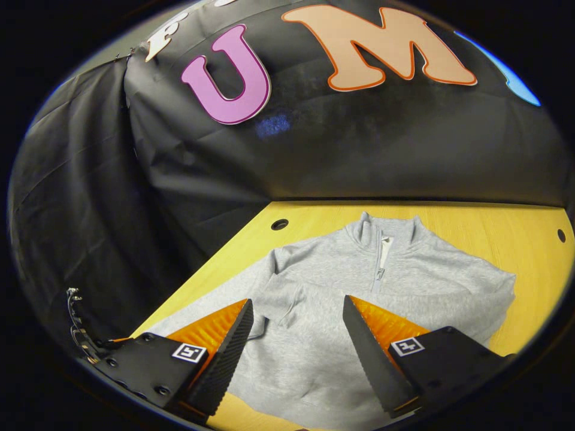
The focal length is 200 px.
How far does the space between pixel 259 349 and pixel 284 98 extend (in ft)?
1.883

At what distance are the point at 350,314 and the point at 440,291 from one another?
194mm

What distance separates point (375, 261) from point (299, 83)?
0.464 metres

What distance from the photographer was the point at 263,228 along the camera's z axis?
1.913 feet

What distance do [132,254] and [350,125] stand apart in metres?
1.012

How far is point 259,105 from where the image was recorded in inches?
16.12

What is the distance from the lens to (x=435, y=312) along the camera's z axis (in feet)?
0.486

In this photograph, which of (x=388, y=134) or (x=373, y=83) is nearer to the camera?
(x=373, y=83)

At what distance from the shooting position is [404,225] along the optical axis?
1.152ft

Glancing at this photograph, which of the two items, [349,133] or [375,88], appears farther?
[349,133]

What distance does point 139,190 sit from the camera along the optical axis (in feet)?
2.080

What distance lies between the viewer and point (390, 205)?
0.462 m

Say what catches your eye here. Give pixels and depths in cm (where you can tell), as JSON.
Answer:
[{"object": "light grey zip-neck sweatshirt", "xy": [365, 281], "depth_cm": 29.9}, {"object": "yellow wooden table", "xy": [485, 224]}]

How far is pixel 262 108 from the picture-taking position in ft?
1.379

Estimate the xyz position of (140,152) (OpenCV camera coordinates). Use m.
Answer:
(-0.551, -0.271, 0.527)

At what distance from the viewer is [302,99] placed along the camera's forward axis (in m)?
0.373

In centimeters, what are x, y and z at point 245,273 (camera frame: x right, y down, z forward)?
(-9.6, 14.9, 41.7)

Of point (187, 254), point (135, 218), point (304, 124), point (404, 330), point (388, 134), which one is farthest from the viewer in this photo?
point (187, 254)
